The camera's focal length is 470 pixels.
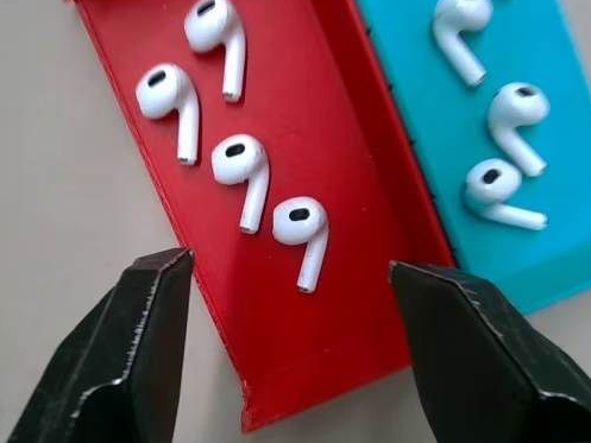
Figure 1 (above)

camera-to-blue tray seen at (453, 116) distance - 16.0 centimeters
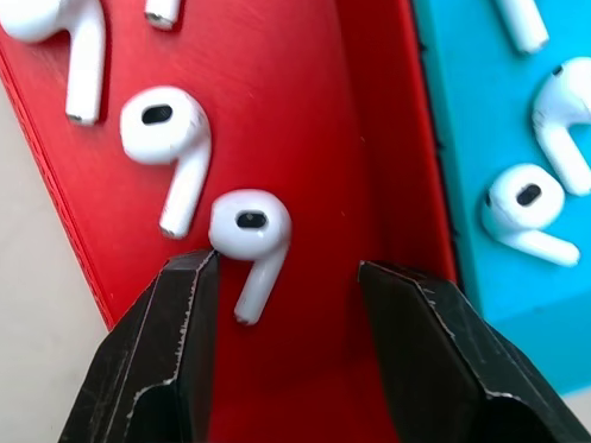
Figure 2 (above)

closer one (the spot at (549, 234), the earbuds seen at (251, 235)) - The earbuds seen at (251, 235)
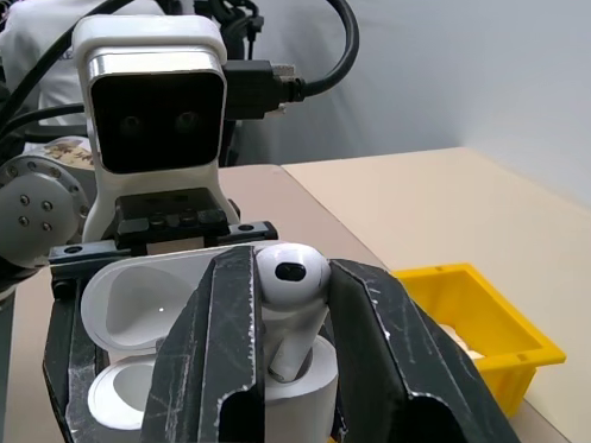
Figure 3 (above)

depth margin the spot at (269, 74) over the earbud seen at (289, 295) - 7.2 centimeters
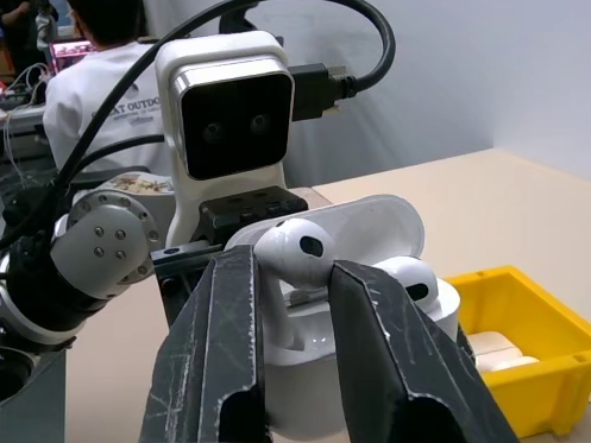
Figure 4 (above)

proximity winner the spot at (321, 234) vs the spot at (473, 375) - The spot at (473, 375)
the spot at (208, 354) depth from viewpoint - 6.2 centimeters
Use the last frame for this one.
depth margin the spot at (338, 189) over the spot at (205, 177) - 60.1 centimeters
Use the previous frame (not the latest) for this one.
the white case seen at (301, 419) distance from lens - 10.2 centimeters
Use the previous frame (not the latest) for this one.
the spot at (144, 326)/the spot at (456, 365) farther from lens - The spot at (144, 326)
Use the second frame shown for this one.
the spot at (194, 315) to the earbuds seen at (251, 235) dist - 2.6 centimeters
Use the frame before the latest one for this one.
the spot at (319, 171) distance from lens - 77.8 centimeters
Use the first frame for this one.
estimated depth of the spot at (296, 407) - 13.0 centimeters
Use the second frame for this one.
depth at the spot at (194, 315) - 7.2 centimeters
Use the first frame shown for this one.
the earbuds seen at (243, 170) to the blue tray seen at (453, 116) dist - 7.2 centimeters
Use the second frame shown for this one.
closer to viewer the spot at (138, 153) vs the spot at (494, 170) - The spot at (138, 153)
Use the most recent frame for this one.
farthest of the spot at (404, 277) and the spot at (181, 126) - The spot at (181, 126)
